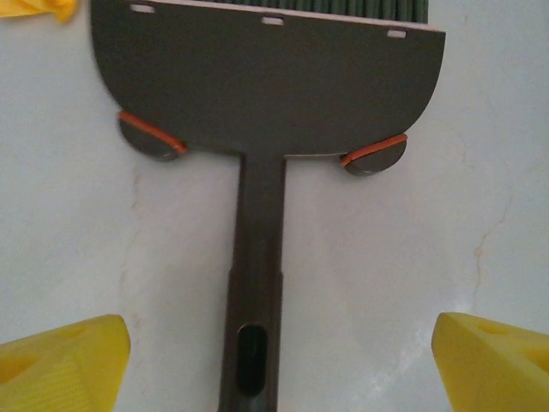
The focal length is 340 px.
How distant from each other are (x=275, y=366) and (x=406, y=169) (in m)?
0.11

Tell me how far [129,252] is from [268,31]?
4.51 inches

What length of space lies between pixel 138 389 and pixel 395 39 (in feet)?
0.63

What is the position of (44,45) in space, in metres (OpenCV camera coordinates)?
(-0.106, -0.074, 0.153)

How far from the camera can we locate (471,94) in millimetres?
166

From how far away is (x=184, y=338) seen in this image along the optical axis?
0.15 m

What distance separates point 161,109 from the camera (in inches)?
5.36

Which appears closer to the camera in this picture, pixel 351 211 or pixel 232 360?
pixel 232 360

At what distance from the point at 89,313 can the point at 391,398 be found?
0.469ft

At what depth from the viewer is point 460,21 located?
16.8 cm

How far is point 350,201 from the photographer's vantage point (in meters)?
0.16

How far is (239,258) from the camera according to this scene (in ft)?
0.44

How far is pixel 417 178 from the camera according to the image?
0.16 m

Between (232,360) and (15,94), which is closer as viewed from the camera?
(232,360)

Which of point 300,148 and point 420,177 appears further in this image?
point 420,177

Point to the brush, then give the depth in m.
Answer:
(266, 86), 0.141 m

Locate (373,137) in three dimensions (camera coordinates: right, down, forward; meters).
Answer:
(0.042, -0.029, 0.142)

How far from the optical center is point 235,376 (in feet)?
0.42
